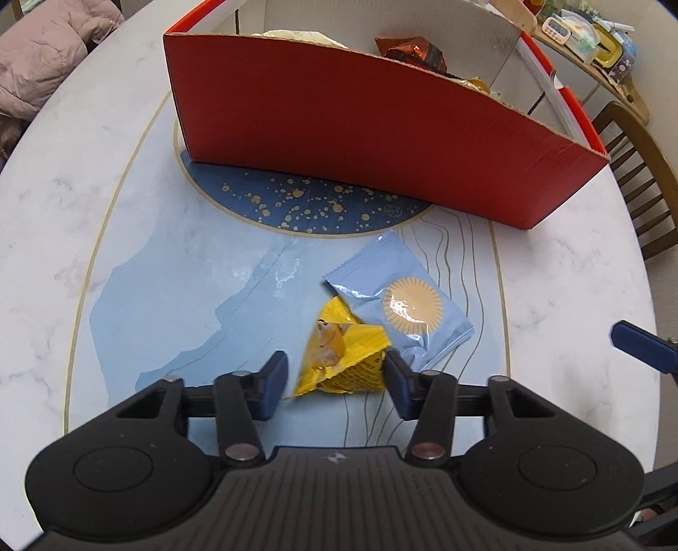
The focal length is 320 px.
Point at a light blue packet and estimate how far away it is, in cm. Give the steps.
Position in the image: (384, 285)
Endpoints: (357, 253), (444, 356)
Apparent size = √((444 − 357)² + (356 − 253)²) = 135 px
Actual size ≈ 8.2 cm
Distance from the camera = focal length × actual size / apparent size = 320 × 8.2 / 135 = 19.4 cm
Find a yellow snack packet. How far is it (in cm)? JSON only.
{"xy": [344, 351], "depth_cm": 14.0}
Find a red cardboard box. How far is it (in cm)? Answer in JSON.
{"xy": [274, 104], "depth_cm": 15.0}
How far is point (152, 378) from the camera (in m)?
0.152
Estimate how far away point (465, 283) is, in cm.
20.8
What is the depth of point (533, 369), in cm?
19.4
